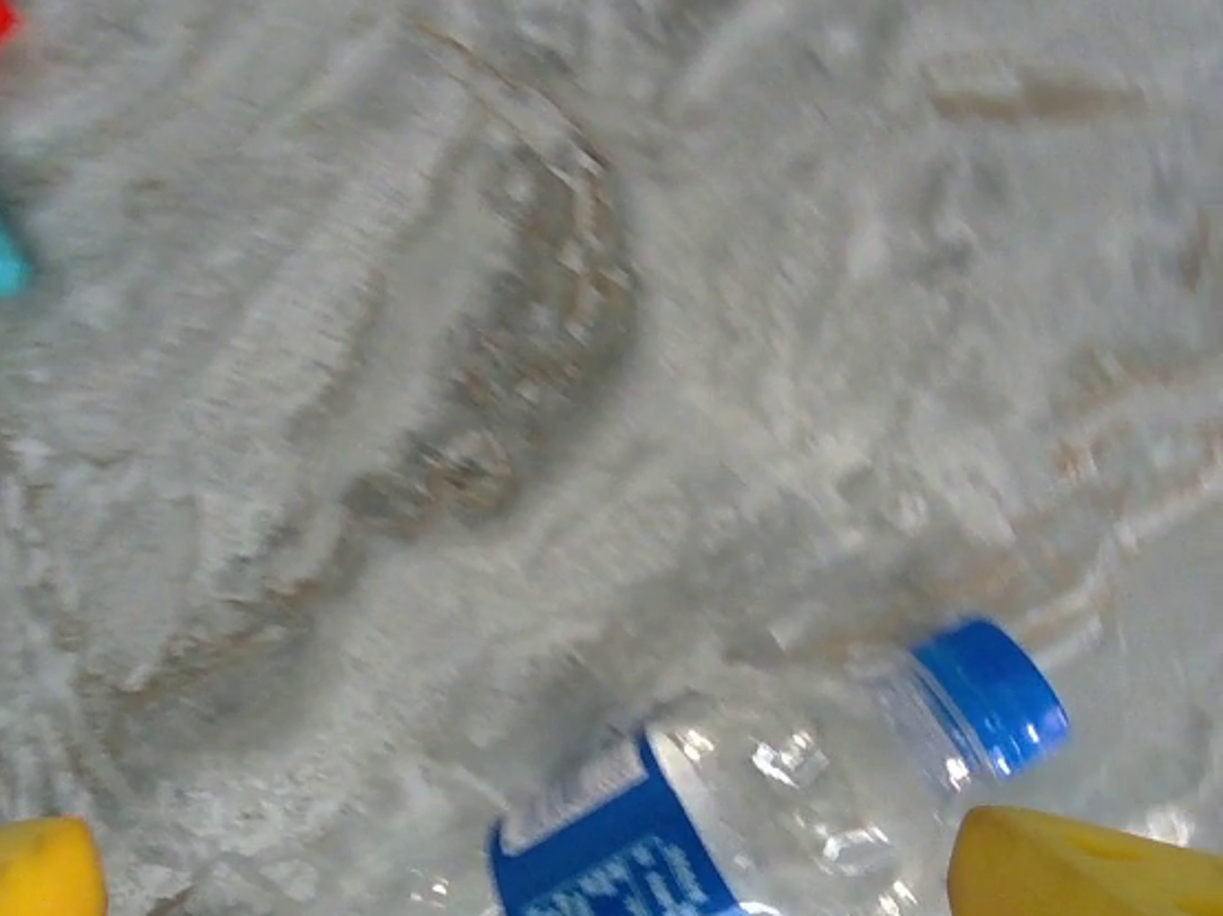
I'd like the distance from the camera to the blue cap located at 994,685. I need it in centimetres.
Maybe 16.4 centimetres.
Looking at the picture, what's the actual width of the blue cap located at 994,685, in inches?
It measures about 0.8 inches.
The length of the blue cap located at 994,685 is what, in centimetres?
Best guess, 2.8 centimetres.
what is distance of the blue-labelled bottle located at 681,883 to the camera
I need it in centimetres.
15.6 centimetres.
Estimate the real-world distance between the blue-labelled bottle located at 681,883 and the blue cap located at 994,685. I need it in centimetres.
About 7.1 centimetres.
